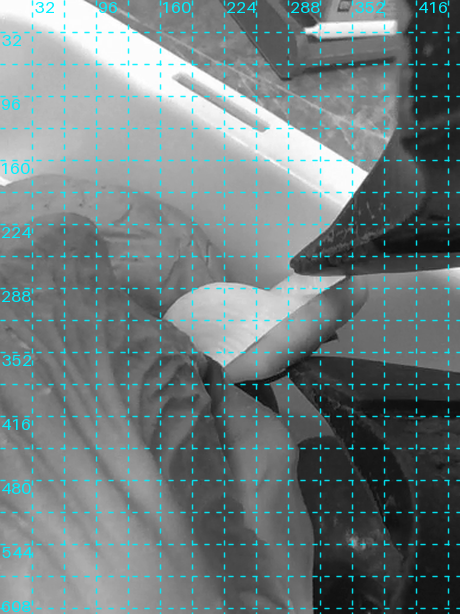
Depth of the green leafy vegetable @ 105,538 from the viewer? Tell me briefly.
Close to 7.3 centimeters.
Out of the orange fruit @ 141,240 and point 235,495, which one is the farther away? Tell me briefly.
Farther: the orange fruit @ 141,240
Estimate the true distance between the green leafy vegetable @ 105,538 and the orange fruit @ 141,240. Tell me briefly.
They're about 10.4 centimeters apart.
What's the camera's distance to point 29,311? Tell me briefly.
I'd estimate 9.3 centimeters.
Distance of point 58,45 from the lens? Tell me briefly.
18.0 centimeters or so.
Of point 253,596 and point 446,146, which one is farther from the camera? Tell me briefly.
The farther one is point 253,596.
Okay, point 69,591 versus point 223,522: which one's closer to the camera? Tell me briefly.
Point 69,591 is nearer the lens.
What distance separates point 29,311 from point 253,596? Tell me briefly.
Roughly 6.3 centimeters in a straight line.
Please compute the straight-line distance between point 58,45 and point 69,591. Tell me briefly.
Just about 17.6 centimeters.
